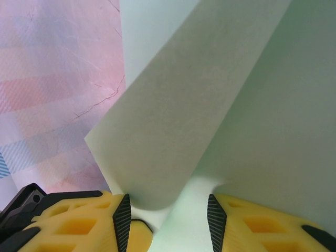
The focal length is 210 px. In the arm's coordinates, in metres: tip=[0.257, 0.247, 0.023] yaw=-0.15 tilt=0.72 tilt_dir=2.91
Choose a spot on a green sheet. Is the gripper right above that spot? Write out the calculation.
Green sheet: pixel (174, 121)
Spot straight below the gripper: (177, 197)
Error right in the picture ~ 0.000 m
Error up in the picture ~ 0.039 m
Picture right, in the arm's axes = (cos(yaw), sin(yaw)) = (cos(-0.15), sin(-0.15)) = (0.989, -0.149)
Picture up, in the arm's axes = (-sin(yaw), cos(yaw)) = (0.149, 0.989)
Move = error right * picture right + error up * picture up = 0.000 * (0.989, -0.149) + 0.039 * (0.149, 0.989) = (0.006, 0.039) m
Target = tip + move = (0.257, 0.247) + (0.006, 0.039) = (0.263, 0.286) m
Distance to move = sqrt(0.006**2 + 0.039**2) = 0.039 m
Lined up (within 0.02 m)? 0.039 >= 0.02, so no
